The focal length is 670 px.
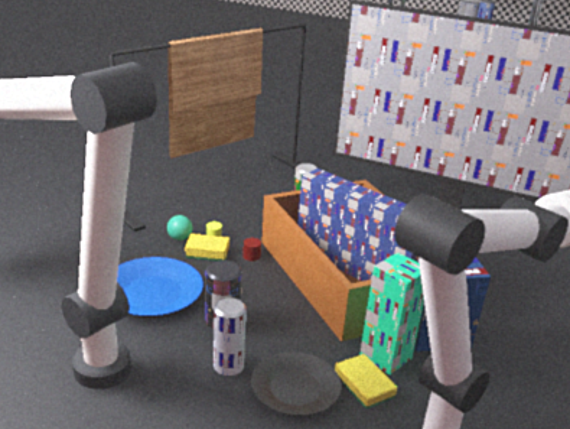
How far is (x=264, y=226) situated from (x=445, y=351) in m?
0.750

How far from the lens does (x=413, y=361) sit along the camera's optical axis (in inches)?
48.03

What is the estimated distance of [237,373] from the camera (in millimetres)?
1154

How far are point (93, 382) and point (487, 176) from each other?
1.008m

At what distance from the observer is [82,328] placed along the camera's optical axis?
104.7 cm

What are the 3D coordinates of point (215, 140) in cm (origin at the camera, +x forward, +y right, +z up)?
(172.5, -17.7, 18.7)

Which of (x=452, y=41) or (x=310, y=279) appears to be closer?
(x=310, y=279)

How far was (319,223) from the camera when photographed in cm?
145.8

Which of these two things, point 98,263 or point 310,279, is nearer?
point 98,263

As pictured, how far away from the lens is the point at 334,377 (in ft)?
3.766

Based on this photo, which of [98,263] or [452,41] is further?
[452,41]

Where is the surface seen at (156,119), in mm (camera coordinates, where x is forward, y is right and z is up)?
(2185, -415, 307)

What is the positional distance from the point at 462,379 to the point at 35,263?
946 mm

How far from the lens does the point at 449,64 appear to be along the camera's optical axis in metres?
1.528

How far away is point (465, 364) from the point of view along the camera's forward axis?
85.4 cm

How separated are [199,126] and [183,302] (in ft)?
1.748

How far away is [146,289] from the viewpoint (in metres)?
1.357

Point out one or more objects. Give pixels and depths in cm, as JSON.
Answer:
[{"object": "box", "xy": [393, 312], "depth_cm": 113.2}, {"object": "monitor", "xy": [481, 100], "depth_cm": 153.4}, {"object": "plate", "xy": [296, 383], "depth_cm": 114.4}, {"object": "can", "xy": [228, 337], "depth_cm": 110.9}]
